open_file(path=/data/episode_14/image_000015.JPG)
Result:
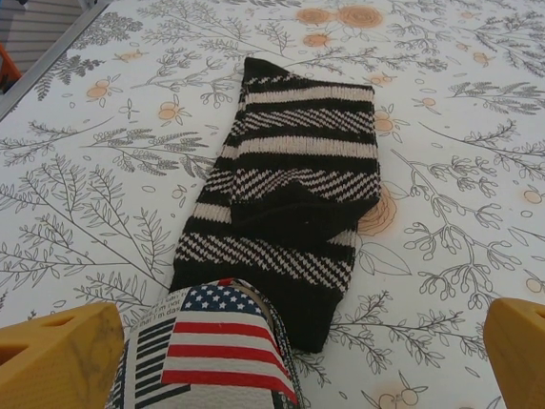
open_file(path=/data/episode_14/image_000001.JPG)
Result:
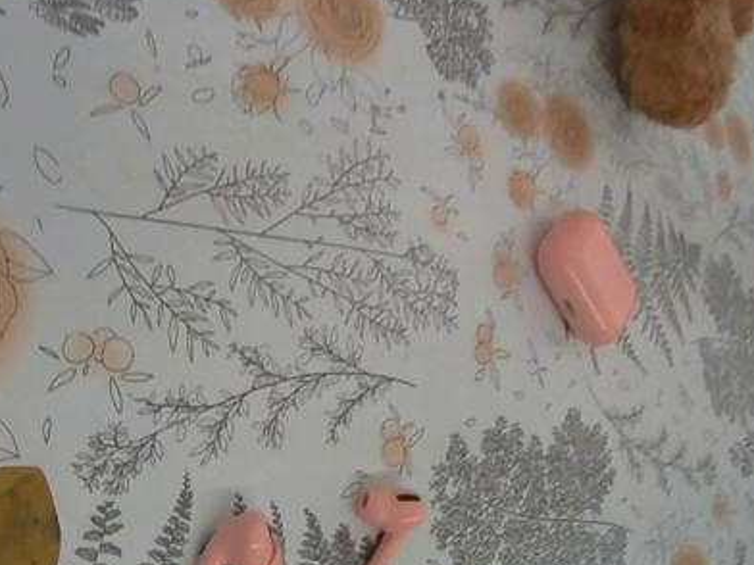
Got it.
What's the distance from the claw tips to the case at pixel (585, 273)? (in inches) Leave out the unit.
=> 9.9
